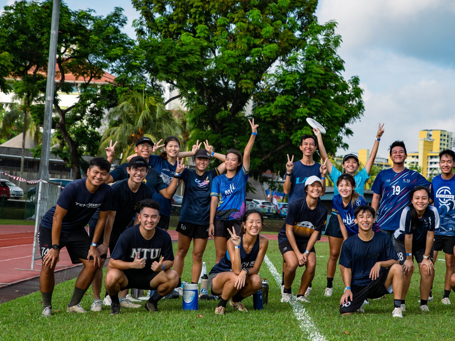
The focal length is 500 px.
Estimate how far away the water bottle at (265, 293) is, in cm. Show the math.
Edges: (266, 278), (263, 304)
Physical span ~ 33.9 cm
Span in pixels = sqrt((266 - 263)**2 + (304 - 278)**2) = 26 px
Depth = focal length * physical span / span in pixels = 500 * 33.9 / 26 = 651.9 cm
